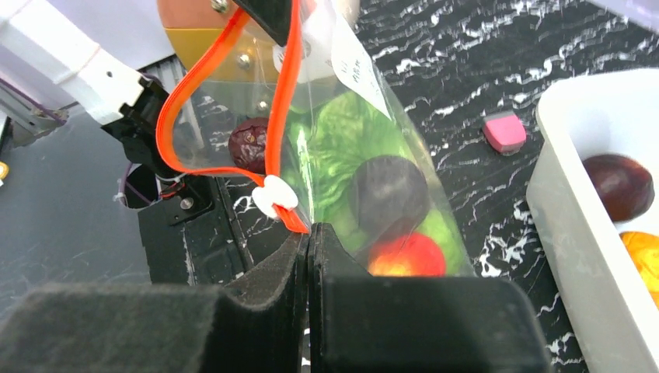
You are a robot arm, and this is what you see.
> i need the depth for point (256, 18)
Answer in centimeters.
22.0
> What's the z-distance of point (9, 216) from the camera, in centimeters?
54.6
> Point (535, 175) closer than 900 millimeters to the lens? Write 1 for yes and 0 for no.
1
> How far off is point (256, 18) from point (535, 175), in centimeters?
32.5
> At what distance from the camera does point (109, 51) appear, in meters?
0.648
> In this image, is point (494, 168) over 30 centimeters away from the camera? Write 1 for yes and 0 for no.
1
